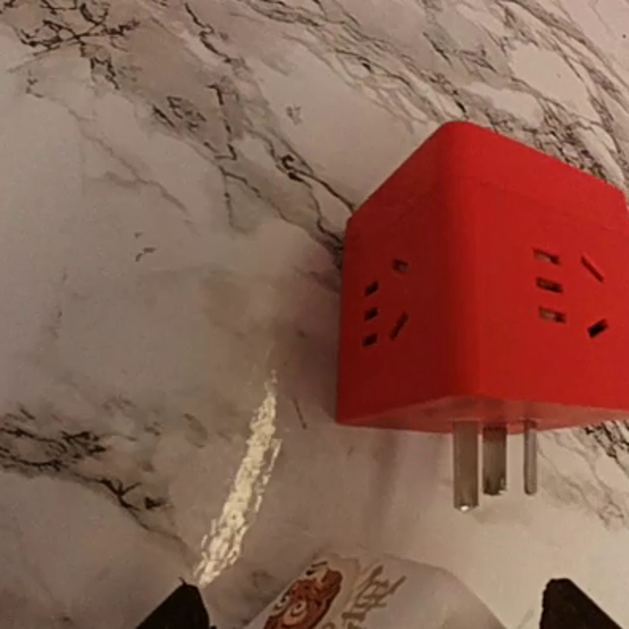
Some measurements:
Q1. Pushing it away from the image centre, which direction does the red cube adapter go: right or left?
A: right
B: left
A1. A

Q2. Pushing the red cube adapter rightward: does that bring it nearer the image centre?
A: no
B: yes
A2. A

